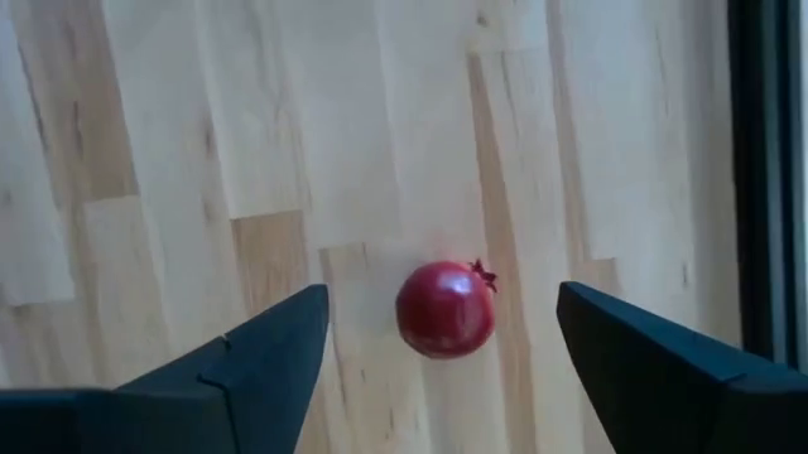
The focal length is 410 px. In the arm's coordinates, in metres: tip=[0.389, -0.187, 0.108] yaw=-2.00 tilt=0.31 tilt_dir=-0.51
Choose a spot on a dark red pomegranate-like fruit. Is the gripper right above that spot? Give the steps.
Dark red pomegranate-like fruit: pixel (445, 304)
Going straight down, the gripper lands at: (426, 251)
Error right in the image ~ 0.008 m
Error up in the image ~ -0.022 m
Image right, in the arm's axes = (cos(yaw), sin(yaw)) = (cos(-2.00), sin(-2.00)) = (-0.416, -0.909)
Image up, in the arm's axes = (-sin(yaw), cos(yaw)) = (0.909, -0.416)
Move = error right * image right + error up * image up = 0.008 * (-0.416, -0.909) + (-0.022) * (0.909, -0.416) = (-0.023, 0.002) m
Goal = tip + move = (0.389, -0.187) + (-0.023, 0.002) = (0.366, -0.185) m
Length of the move = sqrt((-0.023)**2 + 0.002**2) = 0.023 m
Lined up (within 0.02 m)? 0.023 >= 0.02, so no
